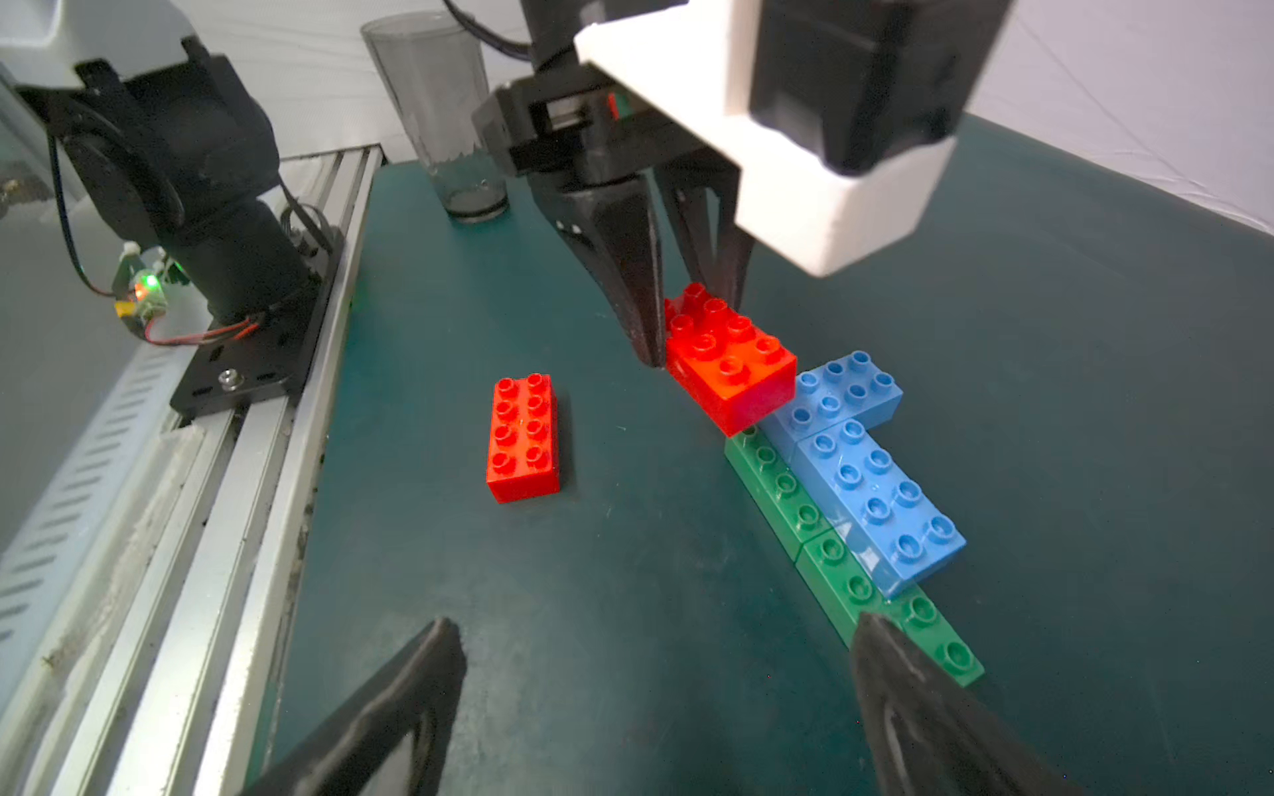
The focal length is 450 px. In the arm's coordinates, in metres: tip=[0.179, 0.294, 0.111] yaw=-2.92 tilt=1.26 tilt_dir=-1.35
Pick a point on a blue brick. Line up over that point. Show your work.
Blue brick: at (900, 537)
Spot straight below the gripper: (641, 751)
Offset right in the image ~ 0.101 m
Offset up in the image ~ 0.057 m
Image right, in the arm's axes = (cos(yaw), sin(yaw)) = (cos(-2.92), sin(-2.92)) = (-0.976, -0.220)
Image up, in the arm's axes = (-sin(yaw), cos(yaw)) = (0.220, -0.976)
Move = offset right * image right + offset up * image up = 0.101 * (-0.976, -0.220) + 0.057 * (0.220, -0.976) = (-0.086, -0.078) m
Target = tip + move = (0.179, 0.294) + (-0.086, -0.078) = (0.093, 0.216) m
Distance to move = sqrt((-0.086)**2 + (-0.078)**2) = 0.116 m
Lined up before moving (within 0.02 m)? 0.116 >= 0.02, so no
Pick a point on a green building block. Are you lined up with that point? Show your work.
Green building block: at (843, 587)
Spot straight below the gripper: (641, 751)
Offset right in the image ~ 0.085 m
Offset up in the image ~ 0.051 m
Image right, in the arm's axes = (cos(yaw), sin(yaw)) = (cos(-2.92), sin(-2.92)) = (-0.976, -0.220)
Image up, in the arm's axes = (-sin(yaw), cos(yaw)) = (0.220, -0.976)
Move = offset right * image right + offset up * image up = 0.085 * (-0.976, -0.220) + 0.051 * (0.220, -0.976) = (-0.072, -0.068) m
Target = tip + move = (0.179, 0.294) + (-0.072, -0.068) = (0.107, 0.226) m
Distance to move = sqrt((-0.072)**2 + (-0.068)**2) = 0.099 m
Lined up (within 0.02 m)? 0.099 >= 0.02, so no
